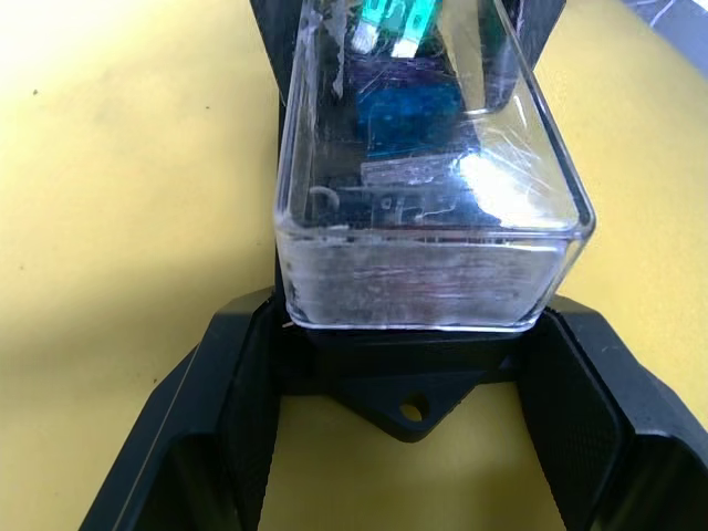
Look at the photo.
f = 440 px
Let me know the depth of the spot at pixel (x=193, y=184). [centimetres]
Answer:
12.5 cm.
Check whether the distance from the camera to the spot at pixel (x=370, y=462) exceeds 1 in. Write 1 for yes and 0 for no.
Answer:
1
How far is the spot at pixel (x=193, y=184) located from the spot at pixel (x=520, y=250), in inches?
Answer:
3.7 in.
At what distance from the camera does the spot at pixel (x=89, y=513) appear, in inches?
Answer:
2.1 in.
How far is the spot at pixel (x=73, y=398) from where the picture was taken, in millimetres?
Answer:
92 mm.
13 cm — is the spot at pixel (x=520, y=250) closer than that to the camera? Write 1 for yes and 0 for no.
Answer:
1
